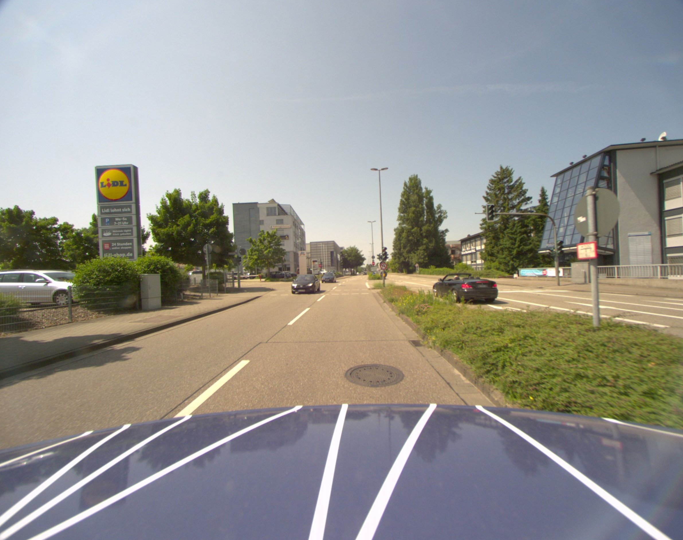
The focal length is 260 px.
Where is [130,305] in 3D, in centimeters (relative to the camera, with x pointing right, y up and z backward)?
(-835, -140, -1042)

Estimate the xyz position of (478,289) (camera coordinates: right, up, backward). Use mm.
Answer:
(5763, -848, -10860)

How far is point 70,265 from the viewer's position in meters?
29.1

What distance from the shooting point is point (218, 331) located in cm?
780

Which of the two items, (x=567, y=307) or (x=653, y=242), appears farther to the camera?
(x=653, y=242)

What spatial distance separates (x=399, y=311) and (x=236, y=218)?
69.3 meters

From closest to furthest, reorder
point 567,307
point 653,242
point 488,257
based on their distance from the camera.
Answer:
point 567,307 → point 653,242 → point 488,257

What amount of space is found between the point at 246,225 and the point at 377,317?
66.9 meters

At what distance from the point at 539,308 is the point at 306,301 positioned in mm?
10836

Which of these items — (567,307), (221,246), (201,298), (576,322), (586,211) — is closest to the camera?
(586,211)

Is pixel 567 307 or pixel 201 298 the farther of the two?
pixel 201 298

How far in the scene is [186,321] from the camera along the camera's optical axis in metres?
9.02

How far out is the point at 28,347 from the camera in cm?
599

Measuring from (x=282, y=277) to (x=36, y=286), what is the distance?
3662 centimetres

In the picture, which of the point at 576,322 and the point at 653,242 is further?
the point at 653,242

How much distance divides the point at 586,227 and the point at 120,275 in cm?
1340

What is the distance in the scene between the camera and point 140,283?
34.6 feet

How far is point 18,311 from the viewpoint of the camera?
7.27 metres

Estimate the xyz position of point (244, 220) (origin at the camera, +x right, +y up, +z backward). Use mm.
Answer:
(-25577, 12894, -69533)

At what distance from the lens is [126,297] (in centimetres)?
1021

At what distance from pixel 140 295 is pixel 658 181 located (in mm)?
42469

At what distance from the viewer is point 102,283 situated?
9676 millimetres

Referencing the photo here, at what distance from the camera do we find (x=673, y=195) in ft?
78.8
